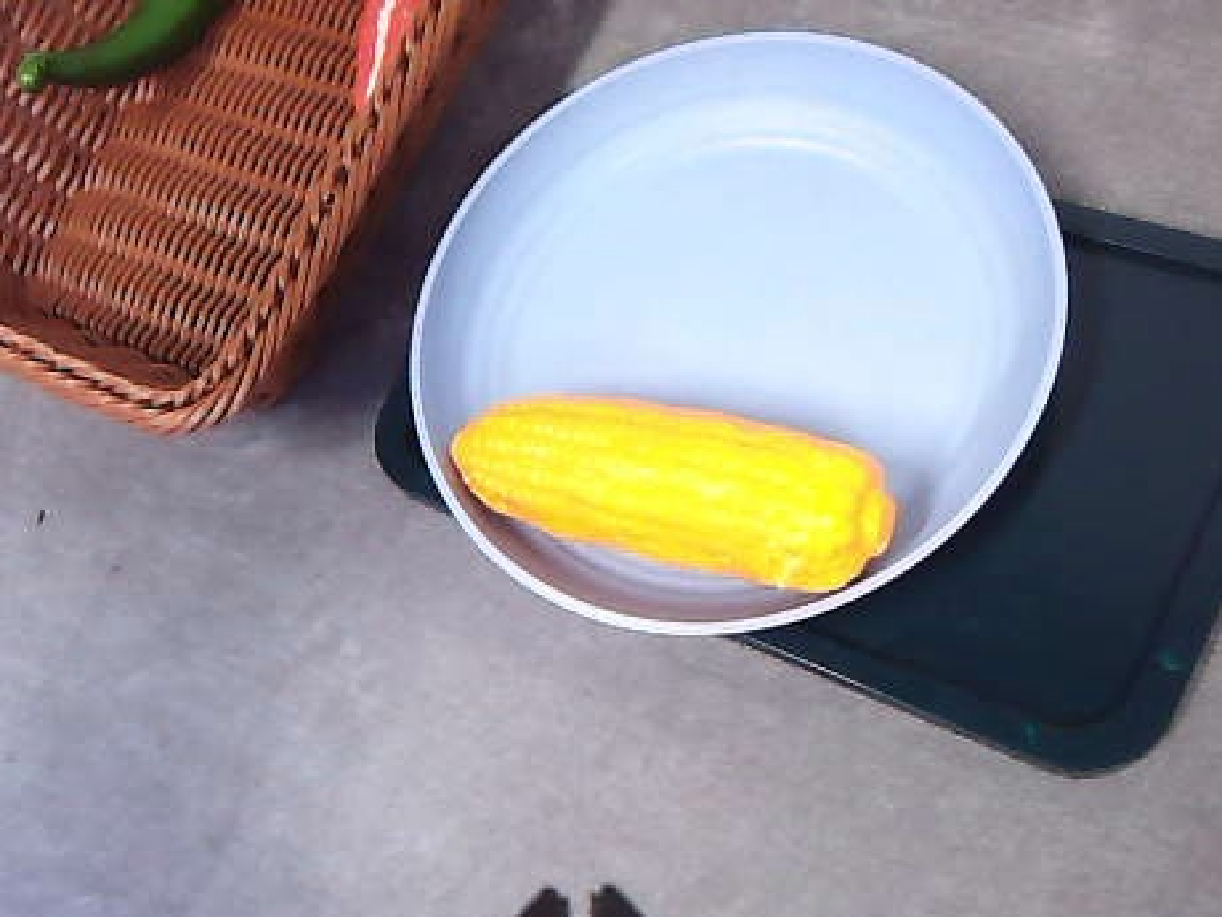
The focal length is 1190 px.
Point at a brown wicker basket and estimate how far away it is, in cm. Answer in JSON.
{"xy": [104, 240], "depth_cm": 47.0}
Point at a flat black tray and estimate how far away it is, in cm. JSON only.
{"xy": [1135, 506], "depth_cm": 34.1}
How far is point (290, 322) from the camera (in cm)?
37.5
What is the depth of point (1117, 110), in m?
0.378
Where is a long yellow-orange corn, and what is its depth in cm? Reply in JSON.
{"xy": [670, 490], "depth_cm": 33.2}
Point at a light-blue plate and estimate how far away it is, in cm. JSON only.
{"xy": [769, 213], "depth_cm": 39.7}
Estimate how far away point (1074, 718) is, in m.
0.331
